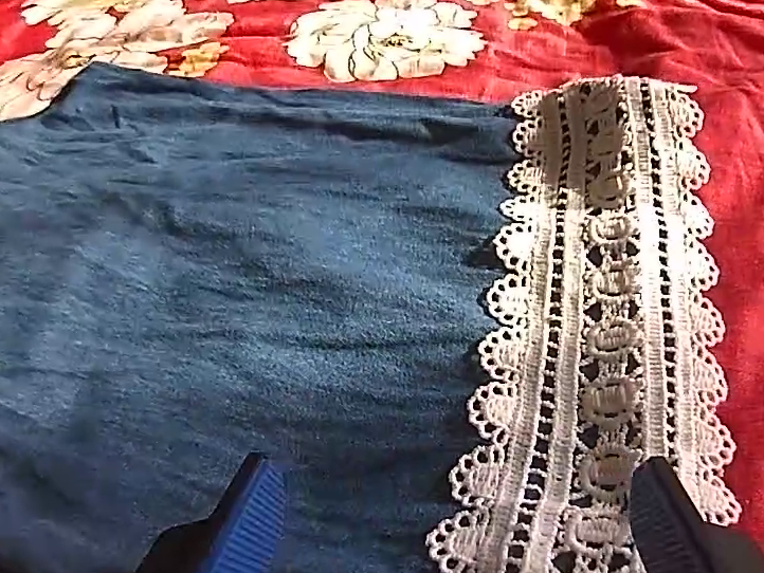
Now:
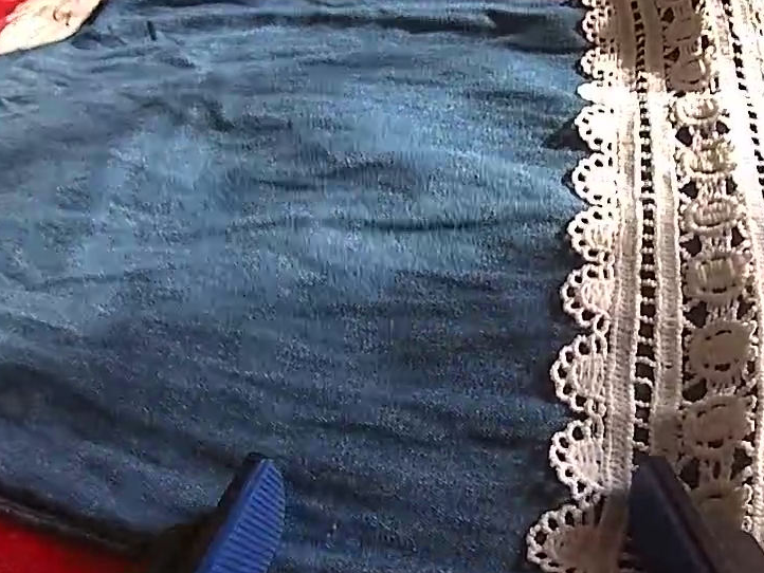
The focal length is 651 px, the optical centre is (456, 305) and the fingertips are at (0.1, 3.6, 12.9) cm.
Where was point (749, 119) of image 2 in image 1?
[659, 238]
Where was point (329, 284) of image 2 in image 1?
[263, 397]
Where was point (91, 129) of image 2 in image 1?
[56, 219]
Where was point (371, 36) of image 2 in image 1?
[316, 141]
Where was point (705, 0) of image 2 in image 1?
[628, 114]
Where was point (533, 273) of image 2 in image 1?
[445, 390]
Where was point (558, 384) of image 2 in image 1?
[455, 486]
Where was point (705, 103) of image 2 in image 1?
[618, 222]
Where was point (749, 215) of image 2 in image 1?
[646, 340]
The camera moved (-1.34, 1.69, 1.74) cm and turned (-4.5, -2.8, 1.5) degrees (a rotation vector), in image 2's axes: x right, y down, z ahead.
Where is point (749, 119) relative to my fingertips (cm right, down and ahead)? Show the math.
Same point in image 1: (659, 238)
Lens distortion: too large to triangulate
Estimated depth ~ 16.2 cm
Right of the camera ~ 8.1 cm
Down from the camera ~ -5.1 cm
From the fingertips = (right, down, depth) - fingertips = (8.1, -5.1, 16.2) - (0.1, 3.6, 12.9) = (8.0, -8.7, 3.3) cm
Would the fingertips close on that exact spot? no
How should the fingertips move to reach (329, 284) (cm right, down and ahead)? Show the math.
Same point in image 1: (263, 397)
Lens distortion: small
Without the rotation = (263, 397) rotated by (4.5, 2.8, -1.5) degrees = (300, 349)
Parallax in y = 349 - 284 = 65 px
Pixels from centre = 349 - 305 = 44 px
Depth = (focal length * move down - pixels from centre * move ahead) / parallax = (651 * 1.69 - 44 * 1.74) / 65 = (1100.19 - 76.56) / 65 = 1023.63 / 65 = 15.7 cm
Right of the camera = (x - centre x) * depth / focal length = (329 - 456) * 15.7 / 651 = -3.1 cm
Down from the camera = (y - centre y) * depth / focal length = (284 - 305) * 15.7 / 651 = -0.5 cm
From the fingertips = (right, down, depth) - fingertips = (-3.1, -0.5, 15.7) - (0.1, 3.6, 12.9) = (-3.2, -4.1, 2.8) cm
Would the fingertips close on that exact spot? no
